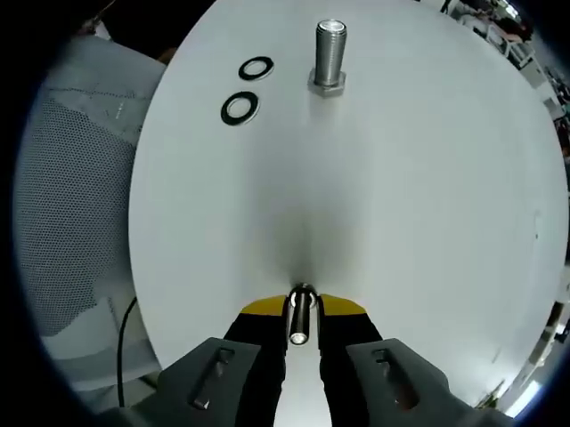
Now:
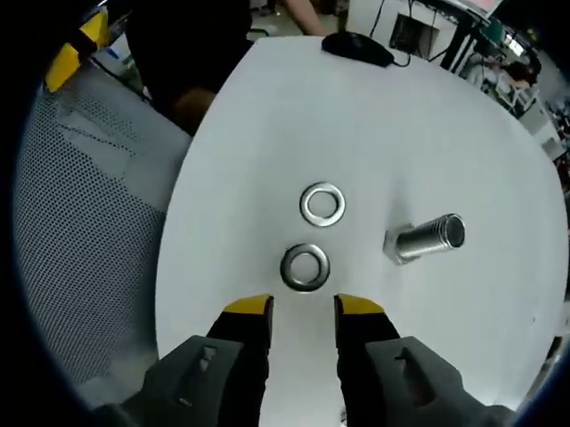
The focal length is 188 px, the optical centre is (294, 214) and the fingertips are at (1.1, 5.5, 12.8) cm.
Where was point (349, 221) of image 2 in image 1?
[278, 73]
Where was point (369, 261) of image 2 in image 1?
[296, 100]
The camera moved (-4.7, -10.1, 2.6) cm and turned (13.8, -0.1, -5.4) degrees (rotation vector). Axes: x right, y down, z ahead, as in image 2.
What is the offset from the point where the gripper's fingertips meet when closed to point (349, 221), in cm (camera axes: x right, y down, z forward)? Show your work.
Match in image 1: (278, 73)
Lens distortion: too large to triangulate
Depth ≈ 14.2 cm
Right of the camera ≈ 4.3 cm
Down from the camera ≈ 0.6 cm
From the fingertips = (right, down, depth) − fingertips = (4.3, 0.6, 14.2) − (1.1, 5.5, 12.8) = (3.2, -4.9, 1.4) cm
Is that point where the fingertips would close? no
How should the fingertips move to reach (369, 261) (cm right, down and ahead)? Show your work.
Match in image 1: (296, 100)
Lens distortion: too large to triangulate
Depth ≈ 13.3 cm
Right of the camera ≈ 5.7 cm
Down from the camera ≈ 3.6 cm
From the fingertips = (right, down, depth) − fingertips = (5.7, 3.6, 13.3) − (1.1, 5.5, 12.8) = (4.6, -1.9, 0.5) cm
Is that point where the fingertips would close? no
